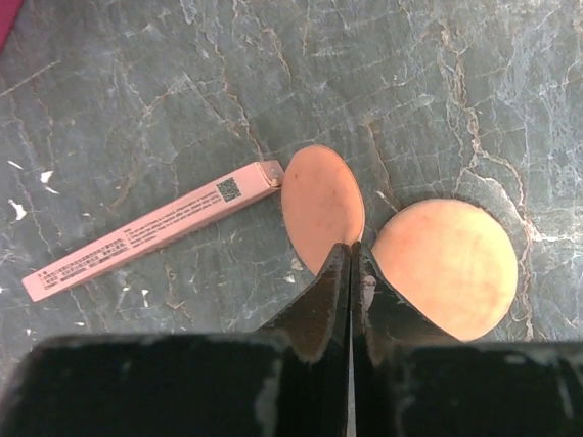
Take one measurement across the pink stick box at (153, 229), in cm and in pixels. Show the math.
Real size: about 1.3 cm
Edge pixels: (147, 215), (161, 245)
Size in pixels = sqrt((161 - 147)^2 + (245 - 215)^2) = 33 px
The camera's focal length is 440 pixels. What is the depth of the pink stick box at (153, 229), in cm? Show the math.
Distance from the camera = focal length * real size / size in pixels = 440 * 1.3 / 33 = 17.3 cm
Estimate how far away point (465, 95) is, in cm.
17.0
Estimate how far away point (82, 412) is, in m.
0.030
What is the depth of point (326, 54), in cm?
17.6
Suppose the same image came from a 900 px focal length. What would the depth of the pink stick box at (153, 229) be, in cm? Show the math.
Distance from the camera = focal length * real size / size in pixels = 900 * 1.3 / 33 = 35.5 cm
